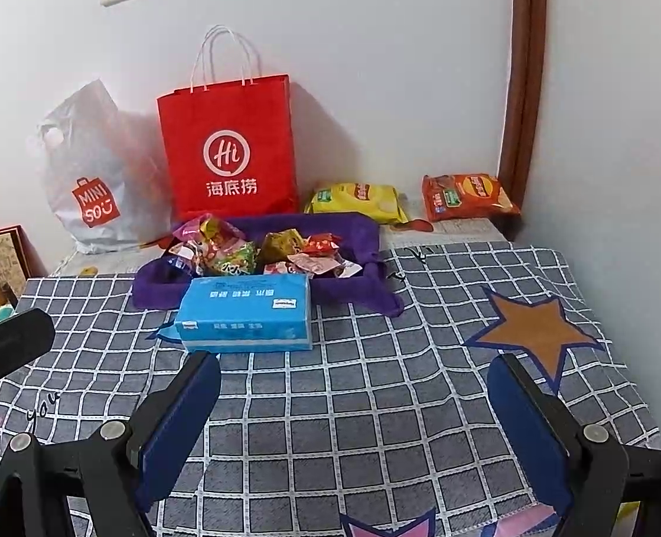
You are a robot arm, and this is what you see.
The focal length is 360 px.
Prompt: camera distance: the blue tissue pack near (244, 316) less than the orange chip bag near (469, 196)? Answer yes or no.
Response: yes

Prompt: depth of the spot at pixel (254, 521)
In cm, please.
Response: about 25.3 centimetres

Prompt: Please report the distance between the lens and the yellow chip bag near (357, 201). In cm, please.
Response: about 67.9 centimetres

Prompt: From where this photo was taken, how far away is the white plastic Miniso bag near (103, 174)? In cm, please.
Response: about 54.5 centimetres

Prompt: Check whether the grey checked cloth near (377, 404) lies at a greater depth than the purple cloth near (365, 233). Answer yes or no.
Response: no

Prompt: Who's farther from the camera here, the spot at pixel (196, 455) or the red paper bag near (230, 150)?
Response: the red paper bag near (230, 150)

